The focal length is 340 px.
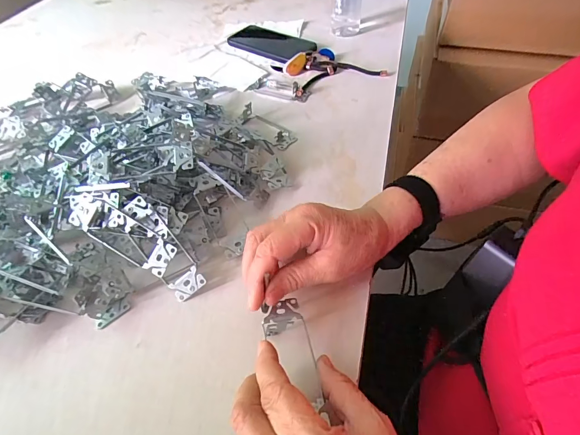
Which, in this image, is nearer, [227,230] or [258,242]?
[258,242]

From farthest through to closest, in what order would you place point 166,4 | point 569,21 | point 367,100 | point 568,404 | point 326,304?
1. point 166,4
2. point 569,21
3. point 367,100
4. point 326,304
5. point 568,404

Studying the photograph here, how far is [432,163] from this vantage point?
1.124ft

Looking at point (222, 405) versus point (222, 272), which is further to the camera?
point (222, 272)

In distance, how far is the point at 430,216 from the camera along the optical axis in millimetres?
343

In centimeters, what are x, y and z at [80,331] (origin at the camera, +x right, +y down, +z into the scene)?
(-19.4, 10.6, 31.9)

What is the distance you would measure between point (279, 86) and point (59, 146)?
0.320 meters

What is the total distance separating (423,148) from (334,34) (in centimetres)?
39.9

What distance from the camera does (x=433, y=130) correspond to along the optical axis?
0.854 meters

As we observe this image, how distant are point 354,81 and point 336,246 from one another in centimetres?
36.9

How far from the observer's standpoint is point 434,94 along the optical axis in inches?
30.55

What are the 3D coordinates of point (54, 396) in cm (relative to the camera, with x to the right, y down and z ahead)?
(-19.5, 14.9, 28.7)

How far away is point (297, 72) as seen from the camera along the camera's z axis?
0.581 m

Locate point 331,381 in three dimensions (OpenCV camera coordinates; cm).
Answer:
(3.0, 12.0, 25.2)

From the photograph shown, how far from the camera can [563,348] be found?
190 mm

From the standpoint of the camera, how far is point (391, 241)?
0.316m

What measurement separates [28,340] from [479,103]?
2.963 ft

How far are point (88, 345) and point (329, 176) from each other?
31.0 cm

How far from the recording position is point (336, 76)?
0.564 meters

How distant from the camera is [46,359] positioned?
305mm

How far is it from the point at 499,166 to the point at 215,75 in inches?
18.24

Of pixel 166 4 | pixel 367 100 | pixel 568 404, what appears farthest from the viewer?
pixel 166 4

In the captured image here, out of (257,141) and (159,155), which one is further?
(257,141)
